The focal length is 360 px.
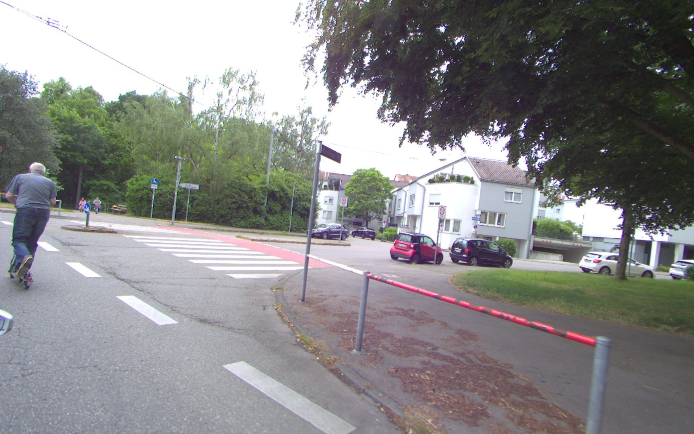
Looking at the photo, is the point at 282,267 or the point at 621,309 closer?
the point at 621,309

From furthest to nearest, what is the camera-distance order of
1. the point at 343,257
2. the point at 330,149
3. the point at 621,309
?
1. the point at 343,257
2. the point at 621,309
3. the point at 330,149

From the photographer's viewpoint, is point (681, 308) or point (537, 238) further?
point (537, 238)

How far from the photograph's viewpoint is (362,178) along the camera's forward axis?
59317 millimetres

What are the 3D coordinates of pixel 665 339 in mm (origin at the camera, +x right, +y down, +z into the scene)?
(5568, 1896, 6263)

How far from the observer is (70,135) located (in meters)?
37.5

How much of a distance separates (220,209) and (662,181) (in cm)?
2727

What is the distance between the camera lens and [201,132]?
28404 mm

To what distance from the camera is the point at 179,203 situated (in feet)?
91.2

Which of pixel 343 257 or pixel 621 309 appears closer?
pixel 621 309

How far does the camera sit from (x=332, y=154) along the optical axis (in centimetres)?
727

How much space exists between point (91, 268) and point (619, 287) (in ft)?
54.8

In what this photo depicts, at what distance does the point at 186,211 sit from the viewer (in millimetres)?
28207

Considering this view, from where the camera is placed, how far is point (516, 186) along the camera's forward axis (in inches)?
1492

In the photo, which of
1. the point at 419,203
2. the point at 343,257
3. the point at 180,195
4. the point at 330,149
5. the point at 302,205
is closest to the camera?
the point at 330,149

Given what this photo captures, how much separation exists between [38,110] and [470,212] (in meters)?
39.5

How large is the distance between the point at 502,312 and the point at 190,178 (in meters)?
27.6

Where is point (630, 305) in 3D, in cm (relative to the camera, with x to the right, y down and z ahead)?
(717, 193, 908)

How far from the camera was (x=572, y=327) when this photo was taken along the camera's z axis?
6.57 meters

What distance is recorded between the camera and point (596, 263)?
73.1ft

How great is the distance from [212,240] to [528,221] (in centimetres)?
3347

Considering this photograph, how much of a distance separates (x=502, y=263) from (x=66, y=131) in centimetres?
4254

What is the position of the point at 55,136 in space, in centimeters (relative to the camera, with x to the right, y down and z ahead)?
(-2607, -772, 3173)
